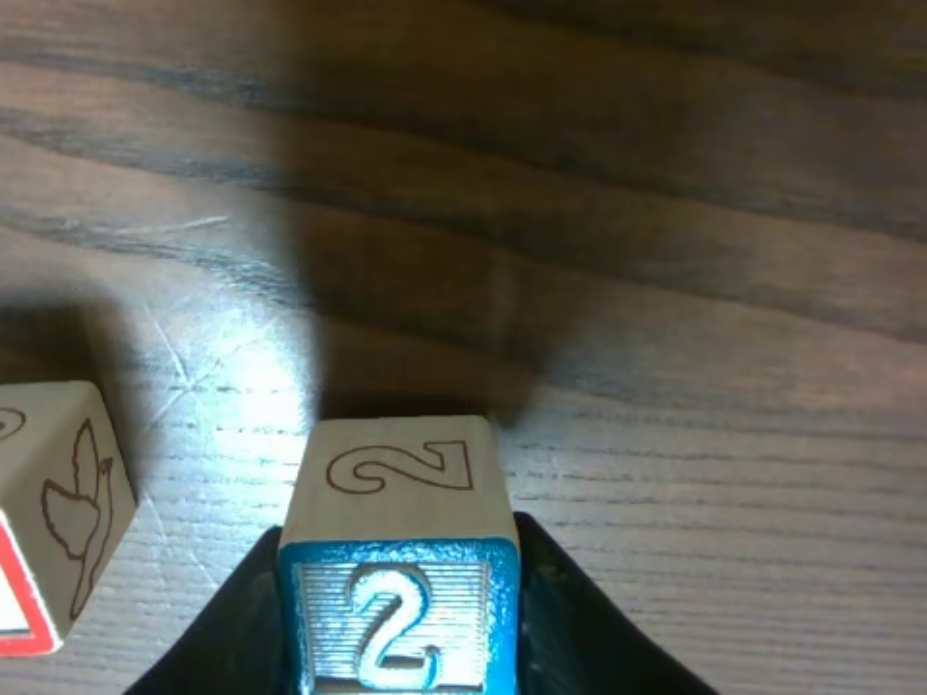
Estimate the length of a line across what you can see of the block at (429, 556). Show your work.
True size ≈ 3.0 cm
Edge pixels: (279, 556), (518, 556)
Size in pixels = 518 - 279 = 239 px
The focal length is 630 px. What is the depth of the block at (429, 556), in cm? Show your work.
Distance from the camera = focal length · true size / size in pixels = 630 · 3.0 / 239 = 7.9 cm
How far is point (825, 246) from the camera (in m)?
0.09
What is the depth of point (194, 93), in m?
0.09
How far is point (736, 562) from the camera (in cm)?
11.9
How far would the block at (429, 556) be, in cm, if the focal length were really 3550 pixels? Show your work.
Distance from the camera = focal length · true size / size in pixels = 3550 · 3.0 / 239 = 44.6 cm
